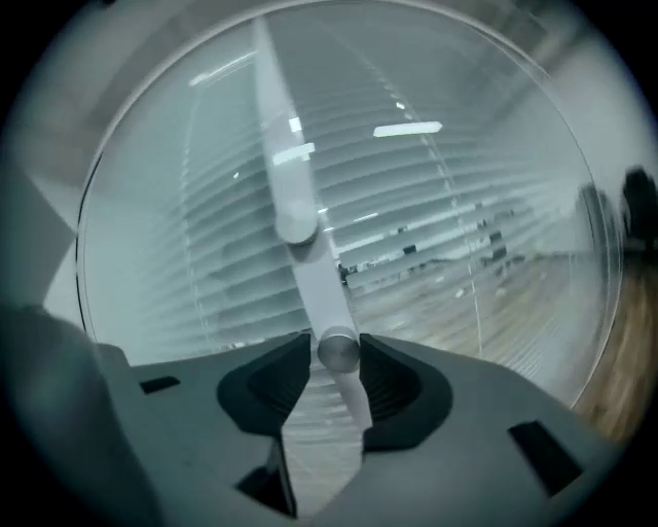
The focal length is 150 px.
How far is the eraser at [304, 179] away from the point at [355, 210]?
Eraser not found

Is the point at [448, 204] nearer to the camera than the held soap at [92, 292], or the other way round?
Not found

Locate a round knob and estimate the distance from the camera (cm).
[337, 353], 10.2 centimetres

